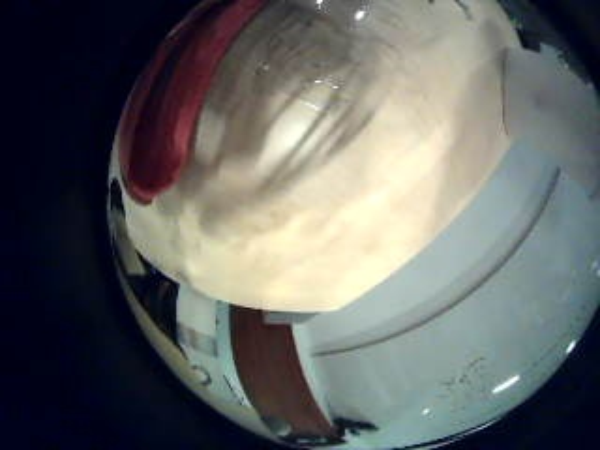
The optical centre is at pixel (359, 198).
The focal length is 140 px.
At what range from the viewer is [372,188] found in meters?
0.12

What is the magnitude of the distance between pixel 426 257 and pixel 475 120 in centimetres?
63.6

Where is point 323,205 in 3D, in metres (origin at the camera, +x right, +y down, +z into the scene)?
(-0.029, 0.006, 0.112)

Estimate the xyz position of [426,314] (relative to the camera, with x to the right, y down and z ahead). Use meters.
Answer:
(0.315, 0.546, 0.501)

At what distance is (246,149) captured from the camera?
68 mm

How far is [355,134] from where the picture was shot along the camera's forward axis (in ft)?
0.29

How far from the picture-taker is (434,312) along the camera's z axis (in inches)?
19.00

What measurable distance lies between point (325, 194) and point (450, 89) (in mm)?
140

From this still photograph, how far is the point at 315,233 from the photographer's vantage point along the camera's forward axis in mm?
126

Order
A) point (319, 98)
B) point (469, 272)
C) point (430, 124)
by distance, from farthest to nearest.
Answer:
point (469, 272)
point (430, 124)
point (319, 98)

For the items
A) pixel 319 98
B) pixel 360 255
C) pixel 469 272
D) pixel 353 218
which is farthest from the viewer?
pixel 469 272

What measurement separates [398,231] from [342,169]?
0.12 meters

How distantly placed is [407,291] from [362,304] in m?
0.32

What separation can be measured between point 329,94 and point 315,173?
51 millimetres

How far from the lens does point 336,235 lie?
13.8cm

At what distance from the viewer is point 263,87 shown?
53 millimetres

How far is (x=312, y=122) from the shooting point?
0.07 meters

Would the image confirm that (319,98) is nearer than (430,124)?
Yes

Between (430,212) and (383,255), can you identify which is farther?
(383,255)

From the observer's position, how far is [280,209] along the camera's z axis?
0.325 ft

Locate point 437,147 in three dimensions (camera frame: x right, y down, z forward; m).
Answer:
(0.074, -0.048, 0.118)

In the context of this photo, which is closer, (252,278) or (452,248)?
(252,278)

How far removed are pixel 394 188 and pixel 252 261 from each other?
16.7cm
